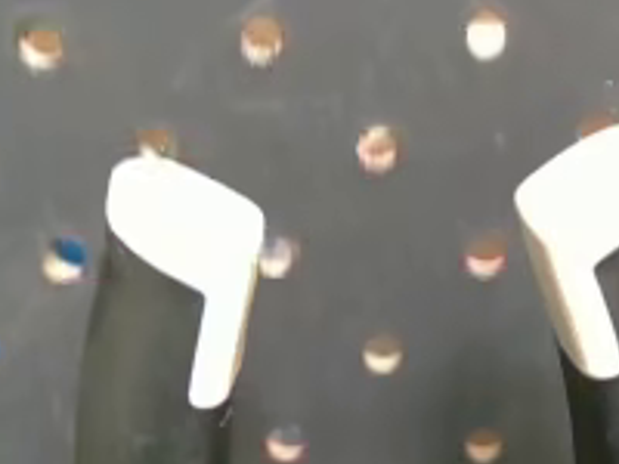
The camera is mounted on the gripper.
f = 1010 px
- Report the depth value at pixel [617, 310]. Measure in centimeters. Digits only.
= 7.3
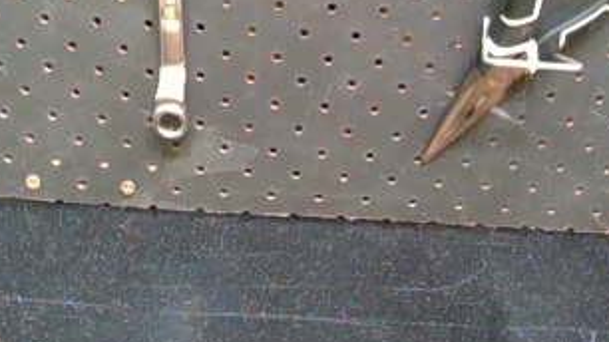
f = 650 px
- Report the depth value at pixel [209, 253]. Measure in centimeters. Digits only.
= 33.5
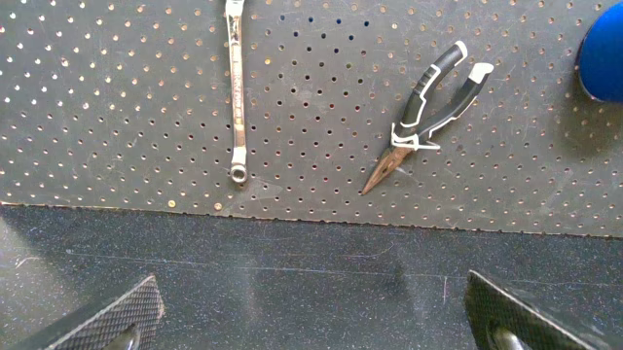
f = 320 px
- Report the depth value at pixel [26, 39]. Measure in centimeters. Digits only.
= 29.3
